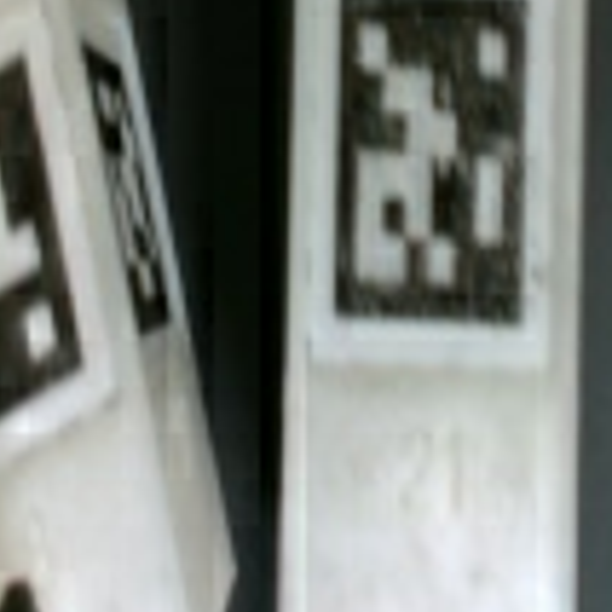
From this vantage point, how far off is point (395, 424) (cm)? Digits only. 9.9
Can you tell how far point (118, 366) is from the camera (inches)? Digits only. 4.0
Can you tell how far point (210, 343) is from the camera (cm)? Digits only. 13.0
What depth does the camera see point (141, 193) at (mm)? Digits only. 117
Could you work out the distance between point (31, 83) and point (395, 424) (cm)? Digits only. 4.5
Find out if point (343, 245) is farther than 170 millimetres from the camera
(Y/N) N
